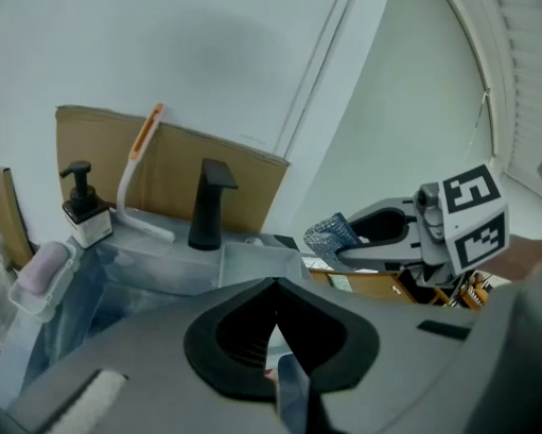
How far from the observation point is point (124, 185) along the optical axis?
231 millimetres

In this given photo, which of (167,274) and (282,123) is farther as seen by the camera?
(282,123)

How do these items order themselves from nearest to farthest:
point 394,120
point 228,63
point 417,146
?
point 228,63, point 394,120, point 417,146

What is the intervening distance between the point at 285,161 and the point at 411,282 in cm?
93.4

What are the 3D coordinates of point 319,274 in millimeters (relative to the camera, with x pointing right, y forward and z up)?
(188, 597, -225)

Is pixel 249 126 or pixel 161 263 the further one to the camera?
pixel 249 126

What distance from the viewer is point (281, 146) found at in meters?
0.361

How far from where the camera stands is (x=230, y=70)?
0.245m

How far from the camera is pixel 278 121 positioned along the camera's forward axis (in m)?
0.329

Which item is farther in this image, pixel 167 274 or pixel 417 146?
pixel 417 146

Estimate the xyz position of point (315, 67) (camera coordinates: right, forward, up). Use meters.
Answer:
(0.102, 0.265, 0.336)

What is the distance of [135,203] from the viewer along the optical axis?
31.9 centimetres

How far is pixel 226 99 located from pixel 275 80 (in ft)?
0.378

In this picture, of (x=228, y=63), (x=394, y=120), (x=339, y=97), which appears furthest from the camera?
(x=394, y=120)

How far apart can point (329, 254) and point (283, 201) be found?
24.4cm

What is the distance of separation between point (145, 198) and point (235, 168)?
231 millimetres

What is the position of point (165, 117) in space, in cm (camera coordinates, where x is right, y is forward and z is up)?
(-22.3, 26.3, 20.5)

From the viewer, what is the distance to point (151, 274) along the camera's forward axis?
27.8cm

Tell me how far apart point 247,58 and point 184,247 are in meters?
0.411

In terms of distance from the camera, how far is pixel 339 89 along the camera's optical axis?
0.292 m

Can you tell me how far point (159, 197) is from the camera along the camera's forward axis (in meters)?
0.331

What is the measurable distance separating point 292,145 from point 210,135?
0.188 meters

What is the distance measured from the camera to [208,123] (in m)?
0.296
